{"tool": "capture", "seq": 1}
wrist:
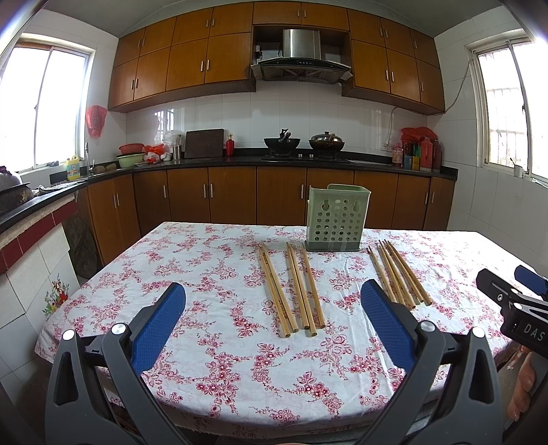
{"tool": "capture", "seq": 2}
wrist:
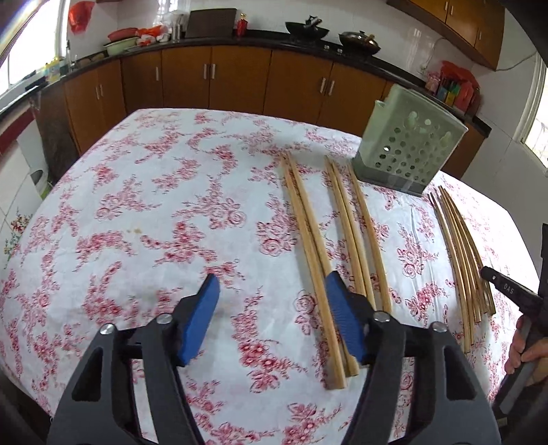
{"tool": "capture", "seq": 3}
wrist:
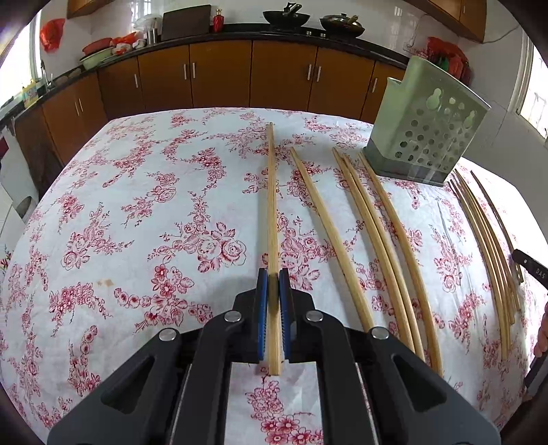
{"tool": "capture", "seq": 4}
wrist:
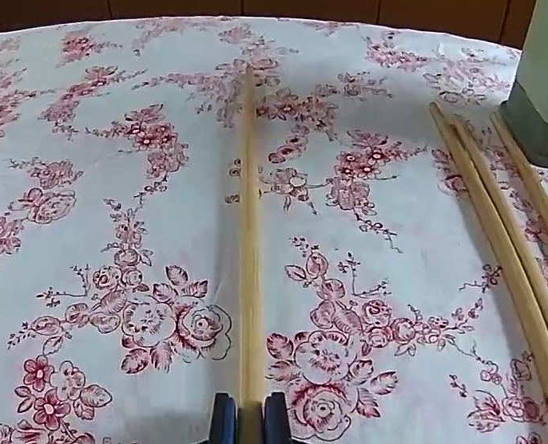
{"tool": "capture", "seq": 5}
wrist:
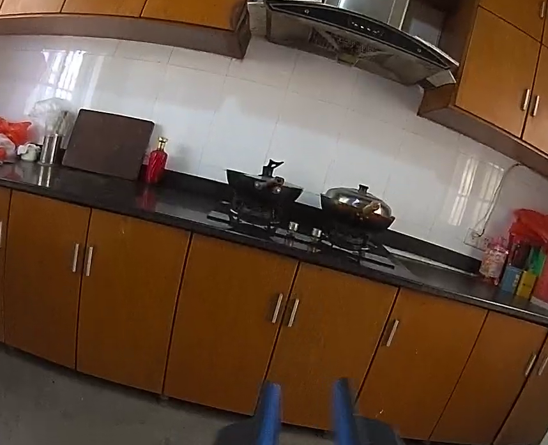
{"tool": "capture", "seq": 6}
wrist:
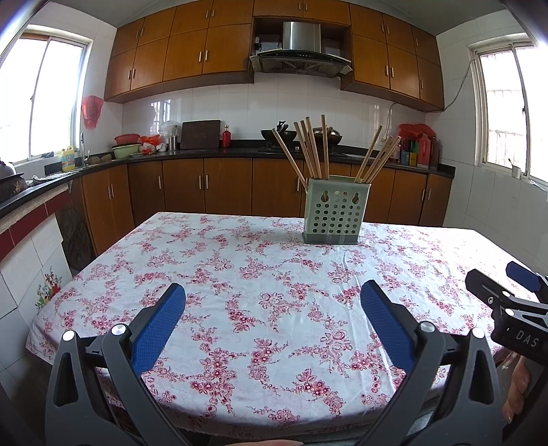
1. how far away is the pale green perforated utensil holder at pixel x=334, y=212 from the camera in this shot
It's roughly 1.4 feet from the lens.
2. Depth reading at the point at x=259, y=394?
That's 0.5 feet.
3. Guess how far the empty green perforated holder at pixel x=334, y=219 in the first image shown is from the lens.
Approximately 1.4 feet.
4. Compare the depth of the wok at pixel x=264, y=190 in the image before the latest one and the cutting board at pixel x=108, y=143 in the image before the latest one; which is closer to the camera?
The wok is closer.
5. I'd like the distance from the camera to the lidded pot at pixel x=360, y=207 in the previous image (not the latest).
4.8 feet, roughly.
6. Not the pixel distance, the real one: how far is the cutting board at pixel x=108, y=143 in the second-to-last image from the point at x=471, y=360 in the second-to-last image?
It comes to 6.0 feet.
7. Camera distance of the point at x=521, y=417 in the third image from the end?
Depth: 0.4 feet.
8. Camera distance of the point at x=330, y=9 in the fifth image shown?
Maybe 4.2 feet.
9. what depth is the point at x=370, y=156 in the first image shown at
Maybe 6.4 feet.
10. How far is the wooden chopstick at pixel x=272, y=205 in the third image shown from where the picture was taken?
Estimated at 0.5 feet.
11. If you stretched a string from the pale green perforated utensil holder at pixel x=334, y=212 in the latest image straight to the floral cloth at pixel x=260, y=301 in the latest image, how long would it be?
Around 0.8 feet.
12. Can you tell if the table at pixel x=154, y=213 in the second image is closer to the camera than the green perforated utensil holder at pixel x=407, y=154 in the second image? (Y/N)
Y
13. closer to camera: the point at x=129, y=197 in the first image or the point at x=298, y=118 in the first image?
The point at x=129, y=197 in the first image.
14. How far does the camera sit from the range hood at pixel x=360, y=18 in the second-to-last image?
4.2 feet, roughly.
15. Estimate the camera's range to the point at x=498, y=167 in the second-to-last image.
The camera is 6.0 feet from the point at x=498, y=167 in the second-to-last image.
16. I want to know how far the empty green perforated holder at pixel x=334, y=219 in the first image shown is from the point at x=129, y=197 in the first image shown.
It comes to 5.8 feet.
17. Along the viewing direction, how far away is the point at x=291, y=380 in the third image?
That's 0.3 feet.
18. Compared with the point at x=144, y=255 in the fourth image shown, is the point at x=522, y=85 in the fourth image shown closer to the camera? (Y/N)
N
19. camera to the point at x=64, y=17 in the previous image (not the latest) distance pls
Looks like 4.5 feet.
